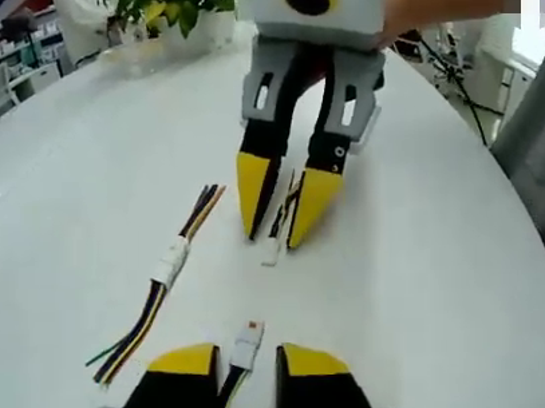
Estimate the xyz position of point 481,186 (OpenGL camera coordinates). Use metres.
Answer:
(0.203, 0.019, -0.219)

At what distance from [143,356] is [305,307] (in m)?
0.088

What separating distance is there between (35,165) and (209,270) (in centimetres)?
30.9

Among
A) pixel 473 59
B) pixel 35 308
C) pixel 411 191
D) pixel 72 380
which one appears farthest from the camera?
pixel 473 59

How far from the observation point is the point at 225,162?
24.5cm

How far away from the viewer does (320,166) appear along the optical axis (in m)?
0.158

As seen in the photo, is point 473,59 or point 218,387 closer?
point 218,387

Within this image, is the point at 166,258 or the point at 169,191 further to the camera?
the point at 169,191

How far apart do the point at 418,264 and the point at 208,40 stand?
25.87 inches

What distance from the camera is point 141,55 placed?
0.533 metres

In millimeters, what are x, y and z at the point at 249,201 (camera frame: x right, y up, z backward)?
(-14, 2, -168)

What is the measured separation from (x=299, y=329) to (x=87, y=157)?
0.289 m

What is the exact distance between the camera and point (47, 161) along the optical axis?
276 mm

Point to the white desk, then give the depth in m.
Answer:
(27,244), 0.171 m

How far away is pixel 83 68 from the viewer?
33.55 inches

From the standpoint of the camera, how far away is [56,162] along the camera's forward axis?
0.270 m

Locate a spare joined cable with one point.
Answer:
[168,268]

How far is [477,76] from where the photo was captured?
2479 millimetres

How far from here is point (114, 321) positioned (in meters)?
0.130
